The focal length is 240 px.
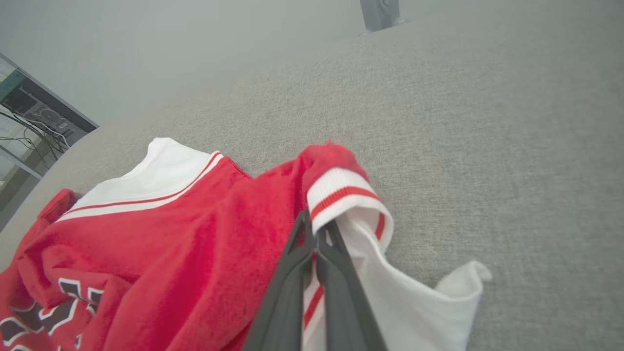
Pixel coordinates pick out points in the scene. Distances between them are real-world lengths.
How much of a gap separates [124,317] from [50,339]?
75mm

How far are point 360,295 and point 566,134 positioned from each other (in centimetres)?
13.9

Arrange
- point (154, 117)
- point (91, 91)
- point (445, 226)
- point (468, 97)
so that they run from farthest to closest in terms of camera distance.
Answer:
point (91, 91), point (154, 117), point (468, 97), point (445, 226)

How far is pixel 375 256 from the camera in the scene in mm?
95

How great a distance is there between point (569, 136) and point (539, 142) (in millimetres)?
14

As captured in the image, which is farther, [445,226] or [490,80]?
[490,80]

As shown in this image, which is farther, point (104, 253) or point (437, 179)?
point (104, 253)

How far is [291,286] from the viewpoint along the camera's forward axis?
0.066 metres

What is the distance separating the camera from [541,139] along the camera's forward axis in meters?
0.118

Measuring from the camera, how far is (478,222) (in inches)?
4.29

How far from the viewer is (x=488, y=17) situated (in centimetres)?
19.5

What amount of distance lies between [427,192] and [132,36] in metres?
0.774

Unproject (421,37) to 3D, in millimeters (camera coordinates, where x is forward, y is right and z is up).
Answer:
(212, 99, 142)

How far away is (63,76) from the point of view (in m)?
0.688

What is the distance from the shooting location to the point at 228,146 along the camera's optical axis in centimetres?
21.9

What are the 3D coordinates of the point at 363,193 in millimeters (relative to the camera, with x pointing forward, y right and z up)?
(88, 19, 1)

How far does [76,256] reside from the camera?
0.156 metres

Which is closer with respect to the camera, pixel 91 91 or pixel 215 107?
pixel 215 107

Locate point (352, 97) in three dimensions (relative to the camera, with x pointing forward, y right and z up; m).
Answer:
(0.193, 0.033, 0.079)

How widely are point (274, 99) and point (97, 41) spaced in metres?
0.687

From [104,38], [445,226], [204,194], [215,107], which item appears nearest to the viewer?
[445,226]

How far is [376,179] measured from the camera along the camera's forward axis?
0.141 metres

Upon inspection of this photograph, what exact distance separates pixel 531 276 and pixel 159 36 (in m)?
0.777
